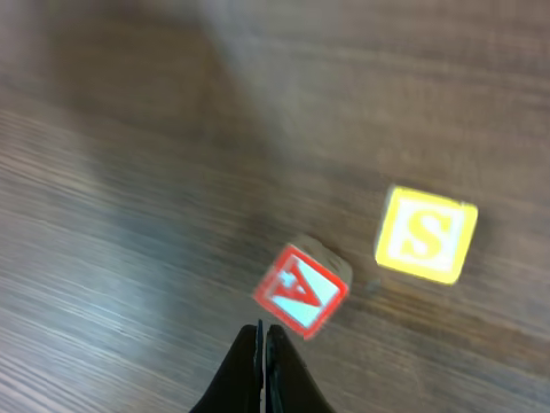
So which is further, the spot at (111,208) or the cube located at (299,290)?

spot at (111,208)

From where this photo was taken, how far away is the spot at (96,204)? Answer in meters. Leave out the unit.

0.206

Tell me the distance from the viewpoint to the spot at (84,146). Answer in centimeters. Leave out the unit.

20.4

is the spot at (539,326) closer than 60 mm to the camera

No.

